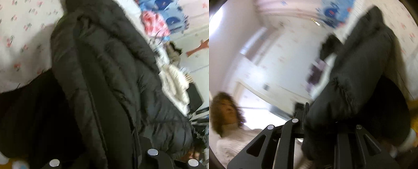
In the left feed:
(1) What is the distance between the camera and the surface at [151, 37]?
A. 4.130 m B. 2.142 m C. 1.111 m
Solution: C
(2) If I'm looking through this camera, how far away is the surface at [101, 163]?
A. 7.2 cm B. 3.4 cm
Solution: A
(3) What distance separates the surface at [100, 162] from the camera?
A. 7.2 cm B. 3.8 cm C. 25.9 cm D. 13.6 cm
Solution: A
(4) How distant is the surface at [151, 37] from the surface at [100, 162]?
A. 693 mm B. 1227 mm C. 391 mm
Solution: B
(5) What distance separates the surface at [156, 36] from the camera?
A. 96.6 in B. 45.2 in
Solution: B
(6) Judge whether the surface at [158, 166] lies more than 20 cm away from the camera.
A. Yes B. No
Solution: B
